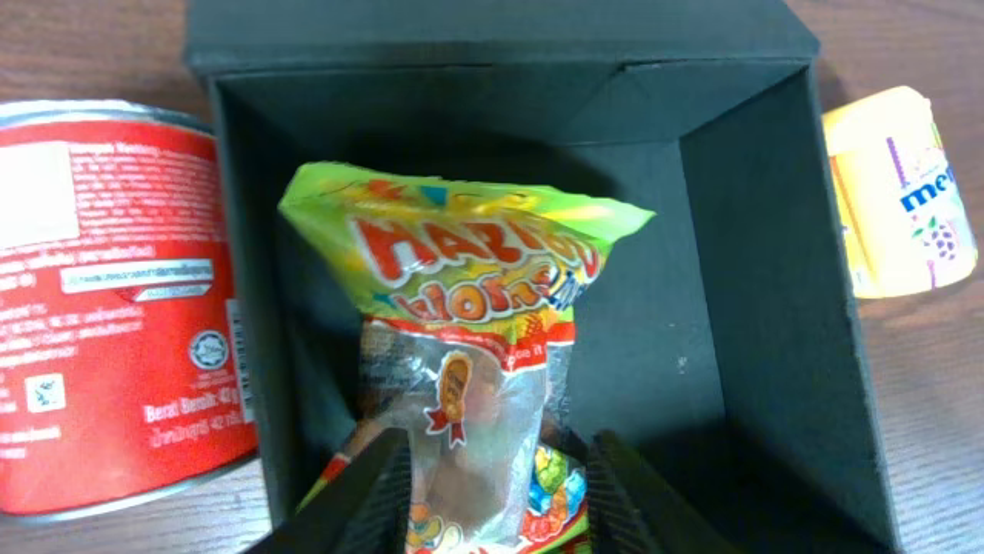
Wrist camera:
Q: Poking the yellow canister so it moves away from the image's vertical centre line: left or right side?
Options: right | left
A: left
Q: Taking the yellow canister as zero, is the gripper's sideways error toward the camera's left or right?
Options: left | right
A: left
